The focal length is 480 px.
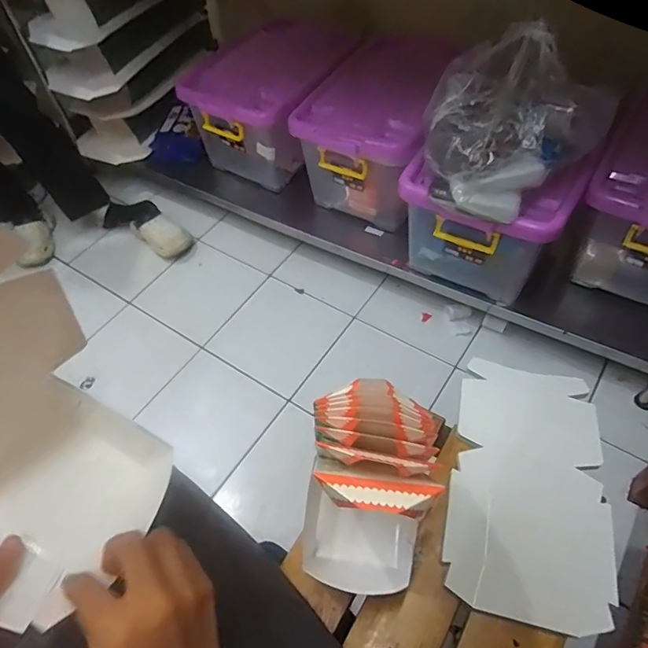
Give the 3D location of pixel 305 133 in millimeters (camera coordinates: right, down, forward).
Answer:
(-45, -464, 1169)

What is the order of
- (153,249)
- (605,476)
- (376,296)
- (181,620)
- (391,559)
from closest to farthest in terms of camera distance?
(181,620) < (391,559) < (605,476) < (376,296) < (153,249)

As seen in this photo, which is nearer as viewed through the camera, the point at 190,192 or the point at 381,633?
the point at 381,633

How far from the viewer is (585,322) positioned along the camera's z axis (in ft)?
3.80

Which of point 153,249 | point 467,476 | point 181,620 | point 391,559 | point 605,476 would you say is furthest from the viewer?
point 153,249

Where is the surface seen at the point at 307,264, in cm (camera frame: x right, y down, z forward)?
(-4.7, -17.4, 140.6)

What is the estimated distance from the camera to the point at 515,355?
1180 mm

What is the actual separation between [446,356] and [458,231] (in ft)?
1.18

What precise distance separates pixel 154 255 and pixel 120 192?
0.36m

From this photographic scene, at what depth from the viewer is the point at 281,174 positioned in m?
1.42

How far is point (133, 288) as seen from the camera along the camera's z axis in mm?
1403

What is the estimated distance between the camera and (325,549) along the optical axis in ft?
1.64

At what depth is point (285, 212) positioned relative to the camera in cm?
144.6

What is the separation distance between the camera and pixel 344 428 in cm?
40.6

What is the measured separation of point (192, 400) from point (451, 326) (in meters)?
0.68

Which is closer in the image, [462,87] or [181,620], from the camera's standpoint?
[181,620]

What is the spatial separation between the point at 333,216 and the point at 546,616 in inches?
43.46

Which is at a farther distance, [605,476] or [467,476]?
[605,476]

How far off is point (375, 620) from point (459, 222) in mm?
726

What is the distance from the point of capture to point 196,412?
1.18m

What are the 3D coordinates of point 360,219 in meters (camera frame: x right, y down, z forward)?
(0.100, -0.288, 1.317)

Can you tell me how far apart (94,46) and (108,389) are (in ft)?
3.04

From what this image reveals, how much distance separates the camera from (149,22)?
1.37m
